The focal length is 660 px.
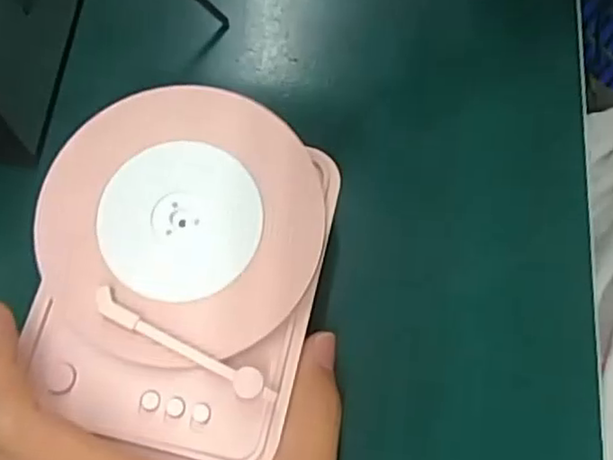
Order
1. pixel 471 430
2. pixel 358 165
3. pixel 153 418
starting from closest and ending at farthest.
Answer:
pixel 153 418 → pixel 471 430 → pixel 358 165

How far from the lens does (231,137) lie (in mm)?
247

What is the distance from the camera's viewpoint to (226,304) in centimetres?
23.2

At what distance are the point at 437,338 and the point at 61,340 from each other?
0.184 meters

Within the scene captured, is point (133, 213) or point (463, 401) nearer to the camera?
point (133, 213)

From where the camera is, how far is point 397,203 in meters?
0.345

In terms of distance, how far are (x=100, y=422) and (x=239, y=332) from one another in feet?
0.186

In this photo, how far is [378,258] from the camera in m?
0.342

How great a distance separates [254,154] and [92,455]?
0.384ft

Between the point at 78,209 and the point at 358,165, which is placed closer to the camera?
the point at 78,209

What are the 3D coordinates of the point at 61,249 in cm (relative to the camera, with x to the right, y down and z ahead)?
(-8.8, 0.7, 23.5)

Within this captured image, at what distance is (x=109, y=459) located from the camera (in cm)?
19.4

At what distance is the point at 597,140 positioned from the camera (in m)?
0.459

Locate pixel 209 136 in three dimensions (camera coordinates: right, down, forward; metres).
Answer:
(-0.037, -0.035, 0.246)

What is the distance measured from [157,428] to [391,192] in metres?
0.177

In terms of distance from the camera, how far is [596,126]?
464 mm

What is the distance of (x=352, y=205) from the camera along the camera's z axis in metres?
0.344

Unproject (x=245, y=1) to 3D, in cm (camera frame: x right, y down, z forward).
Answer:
(-3.1, -11.7, 33.4)

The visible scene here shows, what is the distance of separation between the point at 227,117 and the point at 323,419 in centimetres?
11.5

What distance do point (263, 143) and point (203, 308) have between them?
0.065 m

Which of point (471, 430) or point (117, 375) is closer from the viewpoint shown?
point (117, 375)

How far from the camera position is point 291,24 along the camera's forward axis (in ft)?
1.099

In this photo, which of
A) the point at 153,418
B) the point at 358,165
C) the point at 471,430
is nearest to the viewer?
the point at 153,418
